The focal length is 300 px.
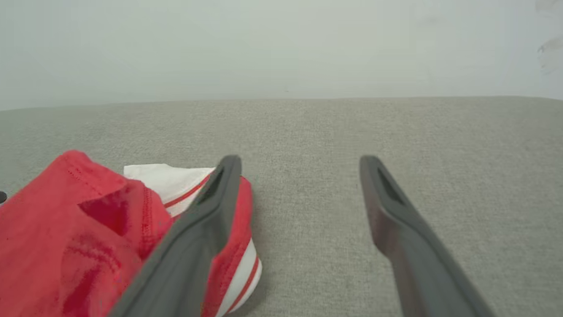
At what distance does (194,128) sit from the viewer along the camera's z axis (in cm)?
39.2

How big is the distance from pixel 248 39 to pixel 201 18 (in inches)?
3.62

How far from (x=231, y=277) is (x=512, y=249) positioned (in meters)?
0.203

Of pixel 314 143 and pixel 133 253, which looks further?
pixel 314 143

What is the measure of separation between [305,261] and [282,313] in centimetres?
3.9

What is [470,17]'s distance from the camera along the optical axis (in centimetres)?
47.7

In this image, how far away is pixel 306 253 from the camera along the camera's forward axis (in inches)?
8.99

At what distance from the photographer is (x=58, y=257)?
170 millimetres

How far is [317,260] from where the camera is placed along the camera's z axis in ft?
0.730

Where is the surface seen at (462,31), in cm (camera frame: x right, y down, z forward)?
(31.3, -22.2, 49.2)

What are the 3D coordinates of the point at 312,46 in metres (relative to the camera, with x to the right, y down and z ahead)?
(0.057, -0.210, 0.550)

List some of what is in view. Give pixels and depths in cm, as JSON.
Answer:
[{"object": "pale wall", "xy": [274, 9], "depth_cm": 52.1}]

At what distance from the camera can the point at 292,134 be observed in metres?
0.354

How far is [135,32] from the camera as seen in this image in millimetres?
587

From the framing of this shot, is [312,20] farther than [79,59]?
No

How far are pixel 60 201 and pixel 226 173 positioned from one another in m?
0.156

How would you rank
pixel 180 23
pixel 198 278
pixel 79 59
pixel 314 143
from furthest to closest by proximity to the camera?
pixel 79 59 → pixel 180 23 → pixel 314 143 → pixel 198 278

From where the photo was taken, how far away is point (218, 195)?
90mm
